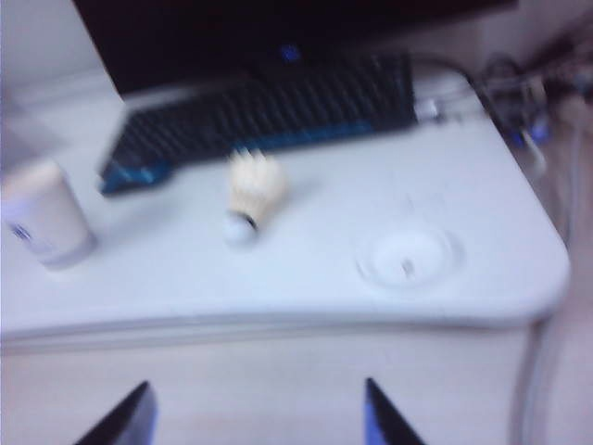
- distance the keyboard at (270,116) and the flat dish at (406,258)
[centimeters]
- 31.6 cm.
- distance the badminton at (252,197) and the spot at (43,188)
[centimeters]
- 18.6 cm.
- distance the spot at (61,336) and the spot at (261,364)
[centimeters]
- 20.2 cm.
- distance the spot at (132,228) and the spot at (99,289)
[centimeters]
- 9.8 cm.
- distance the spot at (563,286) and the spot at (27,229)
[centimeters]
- 43.7 cm.
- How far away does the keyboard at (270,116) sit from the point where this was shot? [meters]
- 0.559 m.
